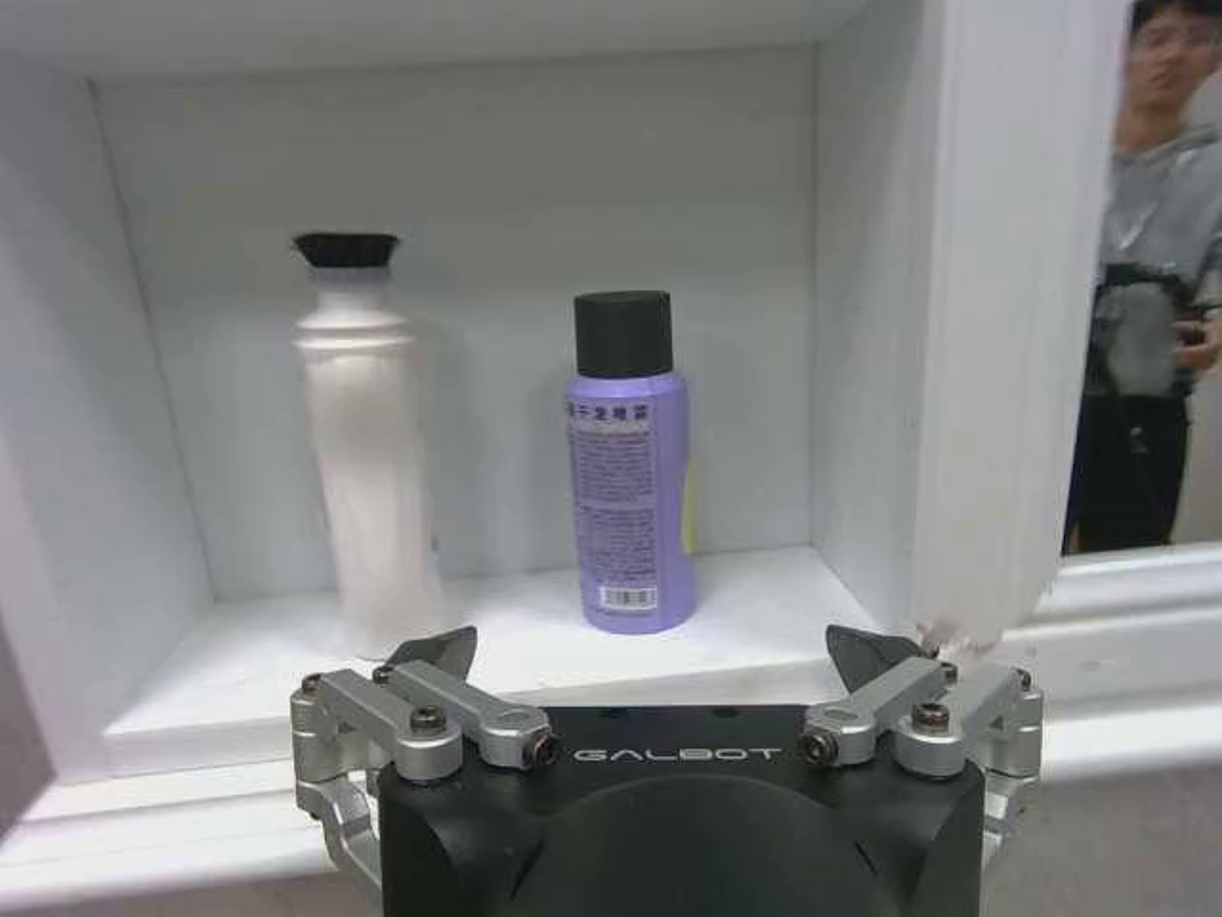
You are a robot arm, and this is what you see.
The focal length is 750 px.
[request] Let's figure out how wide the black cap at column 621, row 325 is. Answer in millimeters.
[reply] Looks like 33 mm.
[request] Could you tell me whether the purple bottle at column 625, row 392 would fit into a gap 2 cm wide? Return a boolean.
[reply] False
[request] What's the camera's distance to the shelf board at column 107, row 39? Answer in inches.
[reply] Somewhere near 8.4 in.
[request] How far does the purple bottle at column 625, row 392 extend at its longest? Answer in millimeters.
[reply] Best guess, 124 mm.
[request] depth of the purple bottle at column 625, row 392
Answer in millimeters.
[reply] It's about 257 mm away.
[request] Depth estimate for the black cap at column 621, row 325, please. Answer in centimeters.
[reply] That's 25.6 cm.
